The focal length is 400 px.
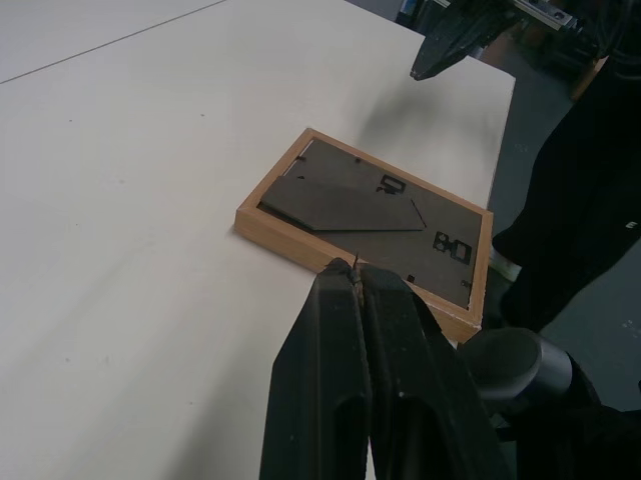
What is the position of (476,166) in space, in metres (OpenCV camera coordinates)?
(0.157, -0.076, 0.397)

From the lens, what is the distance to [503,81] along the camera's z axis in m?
0.571

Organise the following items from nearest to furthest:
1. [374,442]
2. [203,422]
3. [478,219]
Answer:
[374,442]
[203,422]
[478,219]

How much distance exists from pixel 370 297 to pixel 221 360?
0.155 meters

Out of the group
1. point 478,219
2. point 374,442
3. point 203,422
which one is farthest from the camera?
point 478,219

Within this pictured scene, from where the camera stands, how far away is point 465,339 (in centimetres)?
24.0

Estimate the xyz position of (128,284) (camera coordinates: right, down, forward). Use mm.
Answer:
(-106, 24, 218)

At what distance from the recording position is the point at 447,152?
1.311 ft

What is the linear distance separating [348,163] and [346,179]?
2.1 centimetres

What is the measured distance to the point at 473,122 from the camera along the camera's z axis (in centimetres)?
45.6

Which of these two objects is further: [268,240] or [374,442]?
[268,240]

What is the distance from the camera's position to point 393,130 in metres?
0.399

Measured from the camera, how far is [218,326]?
21.9 cm

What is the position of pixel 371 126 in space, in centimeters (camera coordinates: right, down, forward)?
(5.1, -11.4, 39.2)

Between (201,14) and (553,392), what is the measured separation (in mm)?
564

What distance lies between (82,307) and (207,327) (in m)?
0.065

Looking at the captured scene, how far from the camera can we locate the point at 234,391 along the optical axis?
0.198m

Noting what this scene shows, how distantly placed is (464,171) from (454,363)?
1.160ft

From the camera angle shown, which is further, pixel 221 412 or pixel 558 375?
pixel 558 375

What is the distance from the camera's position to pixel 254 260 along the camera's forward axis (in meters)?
0.257

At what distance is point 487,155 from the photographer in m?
0.415

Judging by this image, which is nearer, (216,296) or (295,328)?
(295,328)

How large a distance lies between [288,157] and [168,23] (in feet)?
0.867
